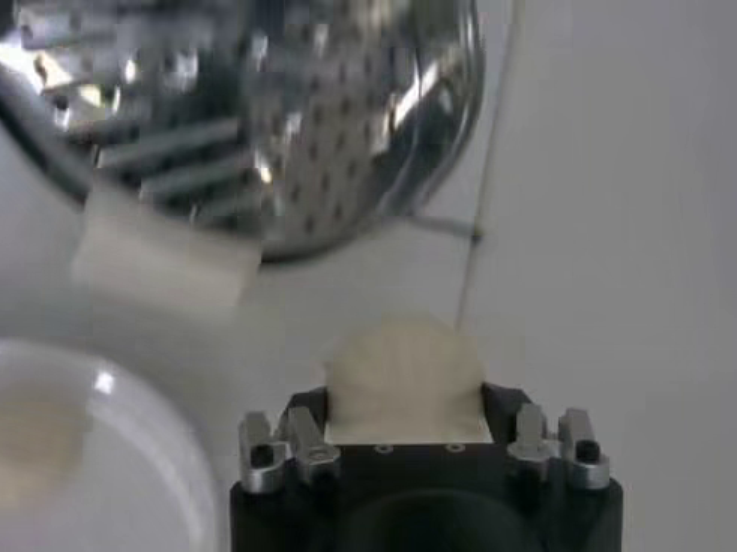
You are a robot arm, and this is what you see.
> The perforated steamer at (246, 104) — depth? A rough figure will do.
The camera is separated from the perforated steamer at (246, 104) by 33 cm.
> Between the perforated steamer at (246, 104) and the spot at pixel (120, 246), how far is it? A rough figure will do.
The real-world distance between the spot at pixel (120, 246) and the perforated steamer at (246, 104) is approximately 14 cm.
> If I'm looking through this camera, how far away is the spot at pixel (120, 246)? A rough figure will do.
The picture puts the spot at pixel (120, 246) at a depth of 24 cm.
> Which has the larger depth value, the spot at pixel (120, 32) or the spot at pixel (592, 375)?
Between the spot at pixel (120, 32) and the spot at pixel (592, 375), the object deeper in the scene is the spot at pixel (592, 375).
